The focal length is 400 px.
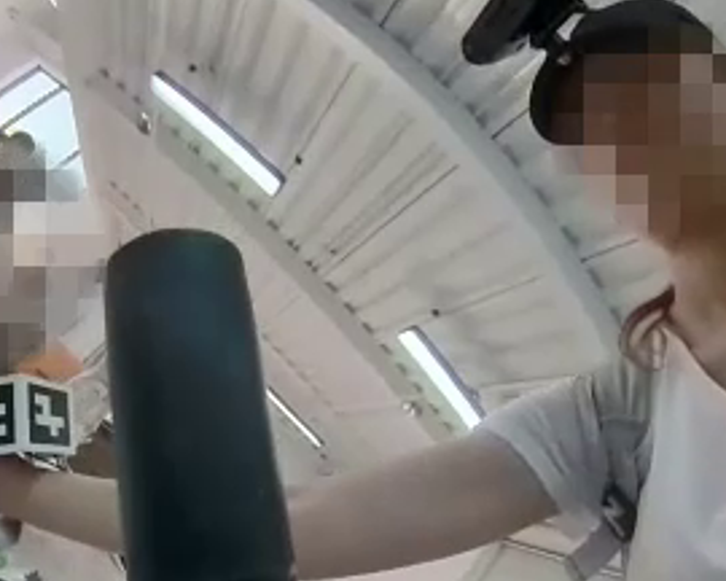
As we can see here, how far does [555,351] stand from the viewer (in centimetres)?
259.0

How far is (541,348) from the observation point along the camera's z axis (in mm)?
2645

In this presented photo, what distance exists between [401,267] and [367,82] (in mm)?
1225

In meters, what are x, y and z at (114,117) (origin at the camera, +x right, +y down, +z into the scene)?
(-2.105, -1.759, 3.372)

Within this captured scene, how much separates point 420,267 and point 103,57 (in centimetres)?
321.4

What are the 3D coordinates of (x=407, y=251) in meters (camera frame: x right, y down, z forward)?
(0.291, -0.256, 2.883)

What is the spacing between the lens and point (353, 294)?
352.2 cm

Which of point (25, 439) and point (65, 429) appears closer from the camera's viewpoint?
point (25, 439)

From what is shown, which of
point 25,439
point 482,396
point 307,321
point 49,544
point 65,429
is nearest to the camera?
point 25,439

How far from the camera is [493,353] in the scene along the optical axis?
9.618 feet

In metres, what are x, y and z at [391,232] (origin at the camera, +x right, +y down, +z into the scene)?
(0.186, -0.376, 2.862)

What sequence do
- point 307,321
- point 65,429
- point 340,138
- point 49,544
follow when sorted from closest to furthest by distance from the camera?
point 65,429 → point 49,544 → point 340,138 → point 307,321

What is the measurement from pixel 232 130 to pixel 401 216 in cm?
117.1

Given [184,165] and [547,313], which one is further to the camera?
[184,165]

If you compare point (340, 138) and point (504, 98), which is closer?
point (504, 98)

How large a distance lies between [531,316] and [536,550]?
2313mm

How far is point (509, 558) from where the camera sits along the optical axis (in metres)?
3.434

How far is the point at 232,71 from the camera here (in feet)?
8.598

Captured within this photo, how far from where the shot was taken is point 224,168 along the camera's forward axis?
338.0 centimetres

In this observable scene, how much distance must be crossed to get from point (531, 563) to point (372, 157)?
3.516m

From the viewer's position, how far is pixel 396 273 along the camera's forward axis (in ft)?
10.041

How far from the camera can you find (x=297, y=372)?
5.138 m

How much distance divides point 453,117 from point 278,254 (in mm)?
1923
